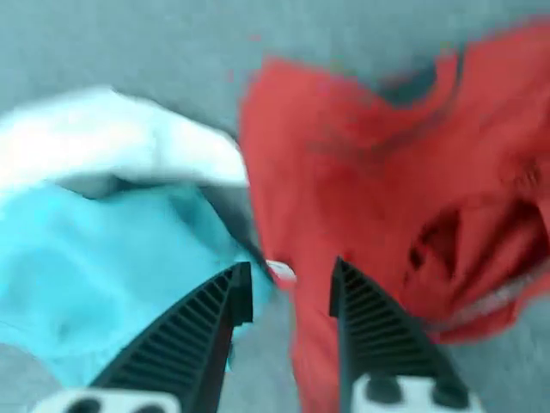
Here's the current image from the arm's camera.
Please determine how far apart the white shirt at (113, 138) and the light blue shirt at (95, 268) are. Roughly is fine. 0.09m
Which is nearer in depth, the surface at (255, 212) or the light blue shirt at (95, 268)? the light blue shirt at (95, 268)
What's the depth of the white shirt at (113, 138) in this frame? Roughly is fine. 0.26m
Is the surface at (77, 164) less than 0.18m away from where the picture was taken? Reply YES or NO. NO
